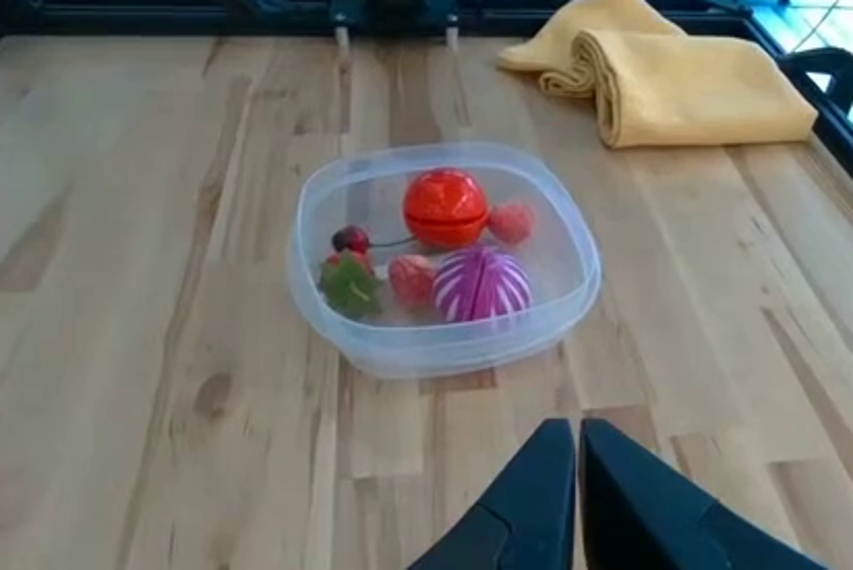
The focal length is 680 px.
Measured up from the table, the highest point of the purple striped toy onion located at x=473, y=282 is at 4 centimeters.
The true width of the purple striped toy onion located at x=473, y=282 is 5 centimeters.
